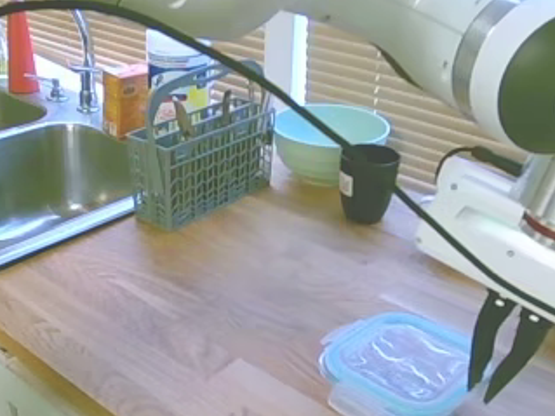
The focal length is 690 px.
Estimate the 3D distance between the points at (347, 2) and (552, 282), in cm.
25.0
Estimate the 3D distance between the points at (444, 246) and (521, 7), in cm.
21.6
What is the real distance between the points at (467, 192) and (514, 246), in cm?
5.3
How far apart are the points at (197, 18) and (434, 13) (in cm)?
20.2
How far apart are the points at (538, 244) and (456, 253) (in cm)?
6.3
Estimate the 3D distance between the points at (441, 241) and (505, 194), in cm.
6.5
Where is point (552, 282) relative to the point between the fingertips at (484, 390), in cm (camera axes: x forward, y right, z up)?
-7.8, 2.0, 9.5
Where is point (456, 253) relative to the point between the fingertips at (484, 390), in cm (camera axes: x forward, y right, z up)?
-3.3, -3.4, 11.6
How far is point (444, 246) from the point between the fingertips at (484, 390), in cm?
13.1
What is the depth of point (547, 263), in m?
0.498
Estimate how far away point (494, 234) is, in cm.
52.0
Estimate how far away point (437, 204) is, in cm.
54.5
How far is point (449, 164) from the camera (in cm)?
54.6
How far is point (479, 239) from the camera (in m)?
0.529
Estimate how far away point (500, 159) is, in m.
0.517
